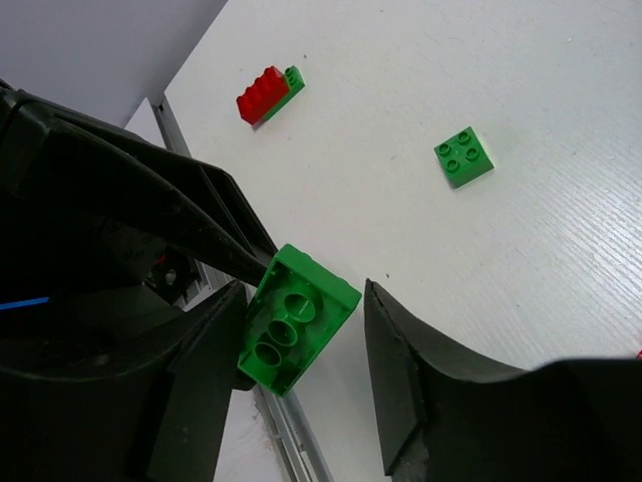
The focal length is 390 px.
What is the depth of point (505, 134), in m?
0.298
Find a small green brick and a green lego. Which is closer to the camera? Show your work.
Small green brick: at (293, 75), depth ≈ 44.9 cm
Green lego: at (302, 303), depth ≈ 14.3 cm
Compare the depths: 14.3 < 44.9
Closer to the camera: green lego
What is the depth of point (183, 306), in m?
0.487
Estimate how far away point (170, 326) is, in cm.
9.8
